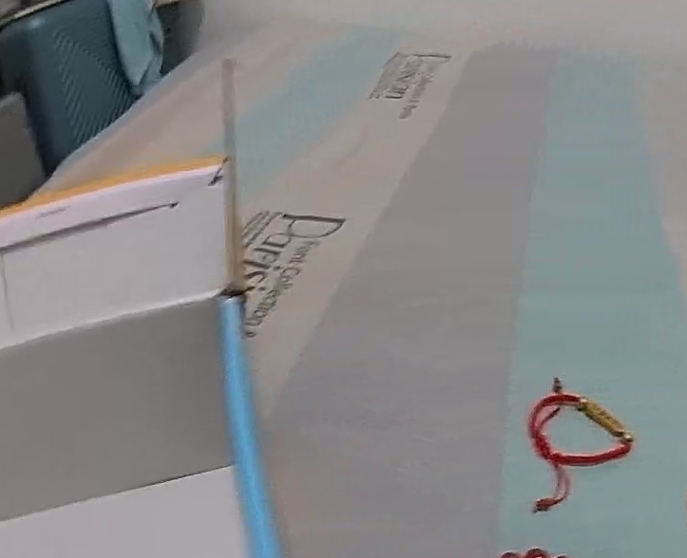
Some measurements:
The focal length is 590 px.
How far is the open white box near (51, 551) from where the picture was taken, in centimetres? 29.5
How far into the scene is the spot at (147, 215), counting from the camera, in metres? 0.495
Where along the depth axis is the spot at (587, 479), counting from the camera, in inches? 11.8
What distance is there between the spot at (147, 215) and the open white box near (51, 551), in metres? 0.288
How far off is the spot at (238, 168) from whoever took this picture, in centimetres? 73.0
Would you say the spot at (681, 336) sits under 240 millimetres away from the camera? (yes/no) No
